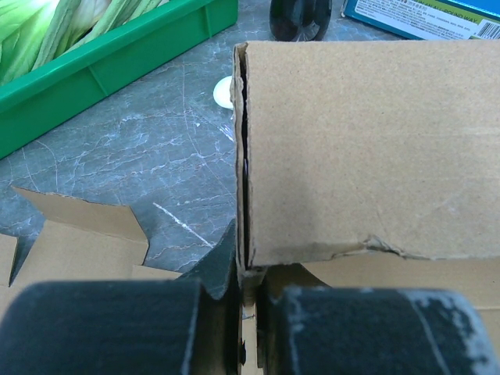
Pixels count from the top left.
end effector lateral offset to the green plastic tray near (44, 98): 17.1 cm to the left
remaining stroke from the fingertips to the blue carton near (430, 19): 25.1 cm
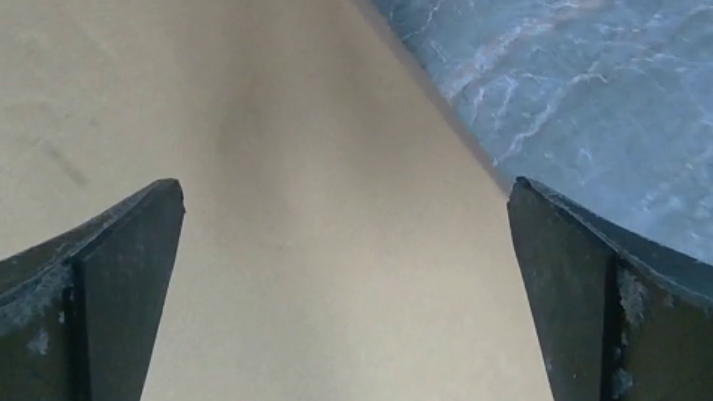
end effector lateral offset to the box near (123, 15): 6.6 cm to the left
remaining stroke from the fingertips to the box near (123, 15): 5.7 cm
